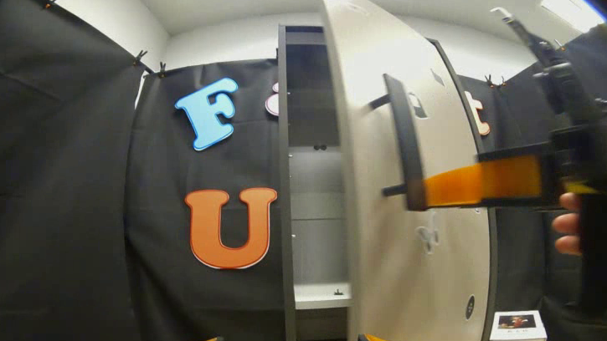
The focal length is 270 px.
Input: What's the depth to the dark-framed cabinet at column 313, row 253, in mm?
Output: 615 mm from the camera.
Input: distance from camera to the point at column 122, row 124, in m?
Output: Close to 0.800 m.
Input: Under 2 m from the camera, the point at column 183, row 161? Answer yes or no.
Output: Yes
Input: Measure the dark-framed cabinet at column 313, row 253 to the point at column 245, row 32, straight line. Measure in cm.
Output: That's roughly 130.1 cm.
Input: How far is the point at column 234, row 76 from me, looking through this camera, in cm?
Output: The point at column 234, row 76 sits about 101.0 cm away.
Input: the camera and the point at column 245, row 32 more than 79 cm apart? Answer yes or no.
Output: Yes
